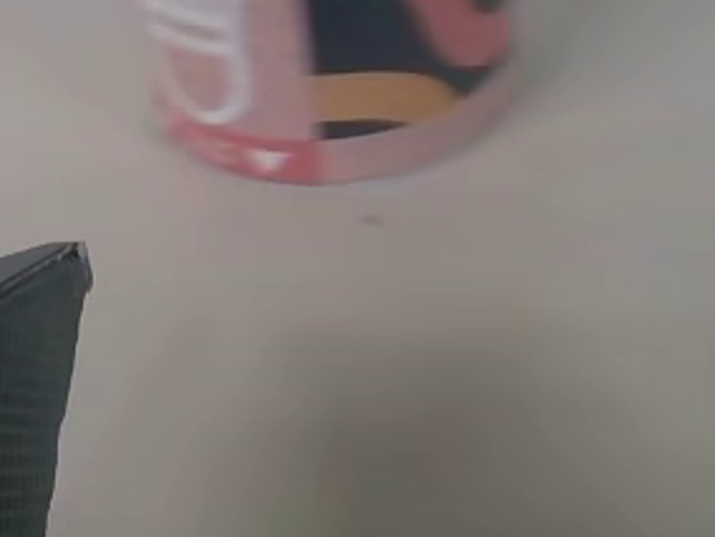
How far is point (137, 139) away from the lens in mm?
179

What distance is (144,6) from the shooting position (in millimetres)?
149

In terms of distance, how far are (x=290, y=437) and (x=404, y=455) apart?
1.4cm

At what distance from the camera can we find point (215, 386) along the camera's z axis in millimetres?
129

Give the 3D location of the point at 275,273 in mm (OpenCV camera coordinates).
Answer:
(-12, 1, 151)

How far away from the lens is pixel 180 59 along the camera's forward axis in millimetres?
148

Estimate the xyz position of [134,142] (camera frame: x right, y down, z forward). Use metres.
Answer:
(-0.040, -0.023, 0.179)

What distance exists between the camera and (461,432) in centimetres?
12.0

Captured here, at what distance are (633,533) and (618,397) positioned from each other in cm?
2.1

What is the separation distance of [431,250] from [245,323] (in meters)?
0.03

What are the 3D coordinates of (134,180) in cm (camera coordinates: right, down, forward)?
(-3.9, -1.5, 17.2)

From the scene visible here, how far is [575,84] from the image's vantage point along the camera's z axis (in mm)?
184

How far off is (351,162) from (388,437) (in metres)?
0.05

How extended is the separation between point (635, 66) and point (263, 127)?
79mm

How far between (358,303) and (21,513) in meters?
0.07

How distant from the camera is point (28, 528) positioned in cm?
8.2

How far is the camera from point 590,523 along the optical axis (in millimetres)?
106

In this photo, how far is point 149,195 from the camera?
0.554ft
